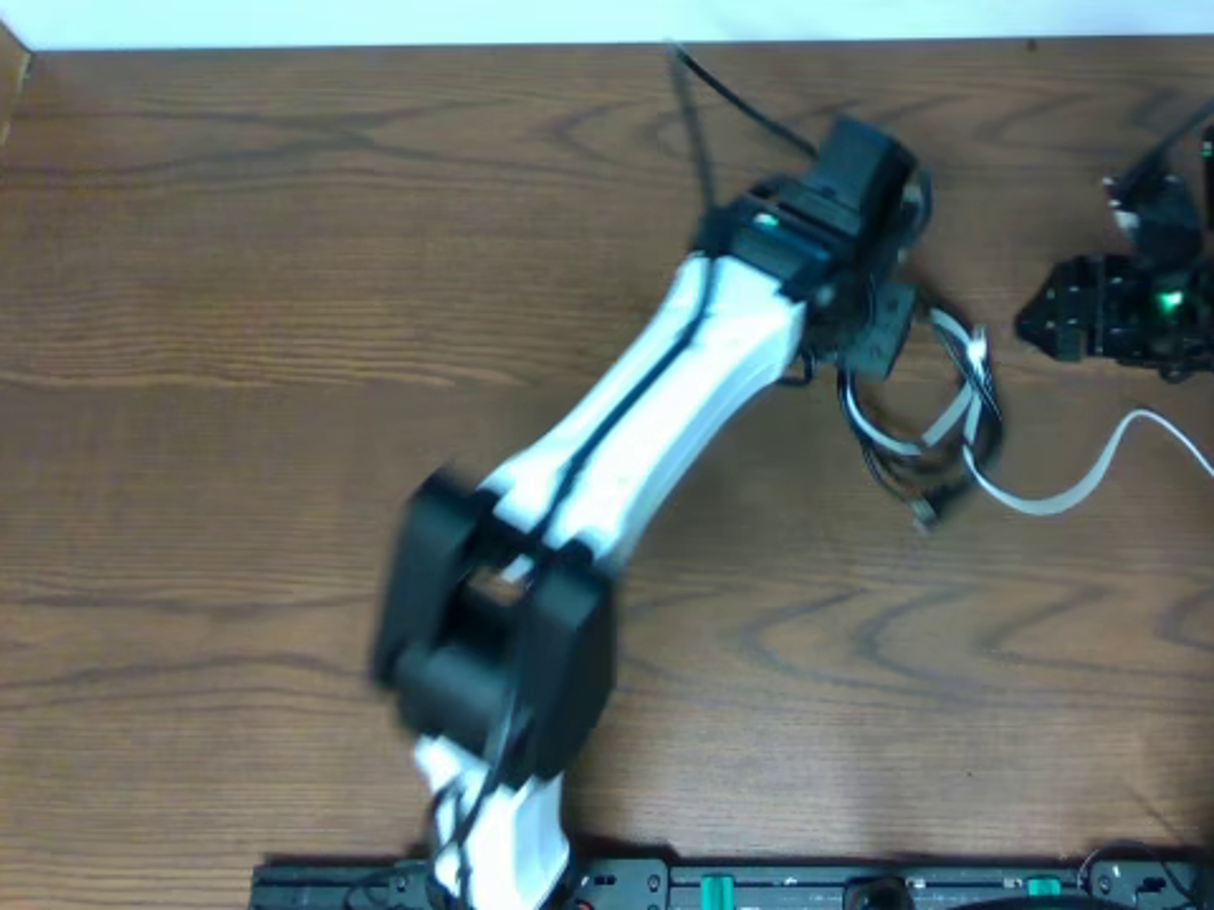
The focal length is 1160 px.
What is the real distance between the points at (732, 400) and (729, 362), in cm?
3.0
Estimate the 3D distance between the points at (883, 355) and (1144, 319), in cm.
16.4
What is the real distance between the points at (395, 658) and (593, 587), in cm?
11.1
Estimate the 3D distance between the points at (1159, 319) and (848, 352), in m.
0.195
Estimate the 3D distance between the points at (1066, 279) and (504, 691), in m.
0.447
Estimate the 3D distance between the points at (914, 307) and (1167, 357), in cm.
16.6
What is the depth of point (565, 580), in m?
0.455
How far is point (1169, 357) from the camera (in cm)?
74.5
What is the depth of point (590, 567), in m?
0.460
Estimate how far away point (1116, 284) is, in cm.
72.6
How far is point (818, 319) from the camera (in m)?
0.597
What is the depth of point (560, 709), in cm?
47.3
